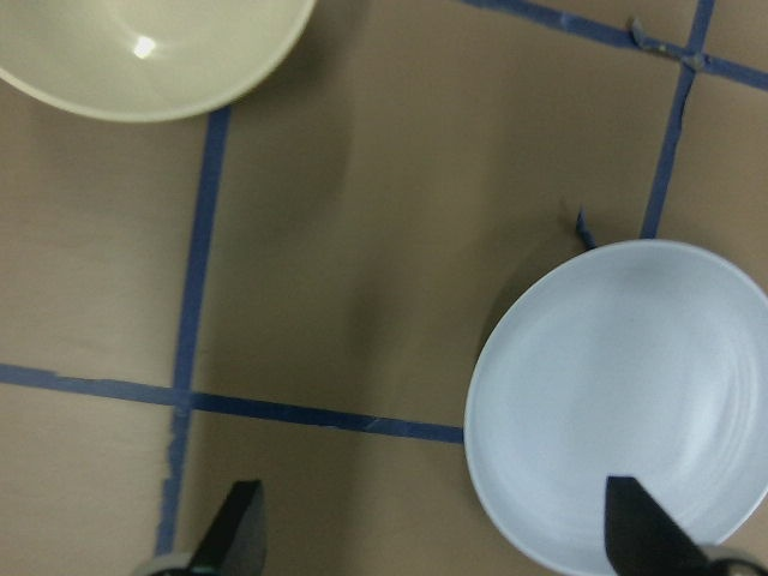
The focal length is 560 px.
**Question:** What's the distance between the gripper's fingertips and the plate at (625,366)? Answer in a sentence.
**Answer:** I'd put it at 254 millimetres.

